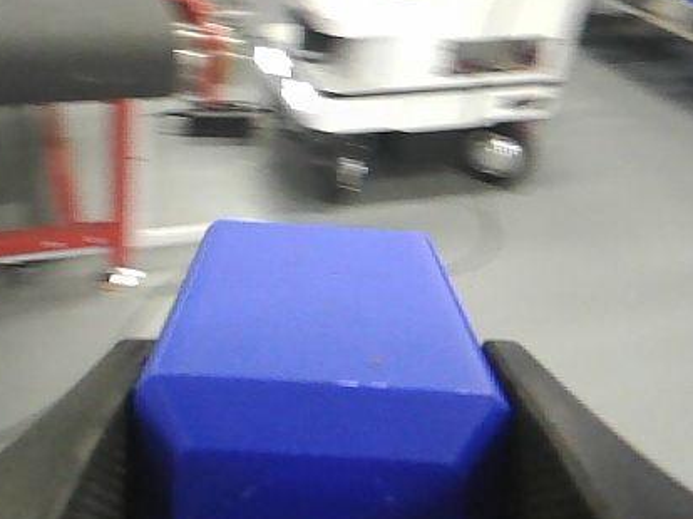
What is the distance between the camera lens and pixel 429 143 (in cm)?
243.2

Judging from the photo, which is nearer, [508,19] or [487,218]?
[508,19]

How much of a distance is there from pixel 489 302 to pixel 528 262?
0.757 feet

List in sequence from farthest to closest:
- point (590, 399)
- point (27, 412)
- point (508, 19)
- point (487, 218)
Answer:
point (487, 218), point (508, 19), point (590, 399), point (27, 412)

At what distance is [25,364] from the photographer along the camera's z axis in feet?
5.031

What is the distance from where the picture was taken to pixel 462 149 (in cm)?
245.2

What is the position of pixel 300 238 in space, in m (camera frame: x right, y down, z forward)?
(-0.008, -0.004, 0.152)

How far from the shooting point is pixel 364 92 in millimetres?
2033

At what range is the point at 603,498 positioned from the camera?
0.082m

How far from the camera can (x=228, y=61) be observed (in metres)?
1.003

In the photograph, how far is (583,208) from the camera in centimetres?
234.8

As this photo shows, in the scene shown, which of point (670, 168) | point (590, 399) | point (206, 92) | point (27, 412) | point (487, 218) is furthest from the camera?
point (670, 168)

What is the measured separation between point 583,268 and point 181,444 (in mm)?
2070

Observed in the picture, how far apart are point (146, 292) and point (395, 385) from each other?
1697 millimetres

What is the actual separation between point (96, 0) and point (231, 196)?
49.05 inches

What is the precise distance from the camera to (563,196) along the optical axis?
2.392 meters

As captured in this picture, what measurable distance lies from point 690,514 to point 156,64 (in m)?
0.895

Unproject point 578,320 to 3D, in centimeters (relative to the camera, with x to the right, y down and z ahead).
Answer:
(51.9, 13.5, 189.2)

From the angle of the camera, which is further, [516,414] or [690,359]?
[690,359]

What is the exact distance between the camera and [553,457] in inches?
3.60

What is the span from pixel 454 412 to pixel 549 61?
2215 mm

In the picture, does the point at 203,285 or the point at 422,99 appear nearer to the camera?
the point at 203,285

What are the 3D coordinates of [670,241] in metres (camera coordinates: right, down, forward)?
(0.861, -0.049, 2.241)
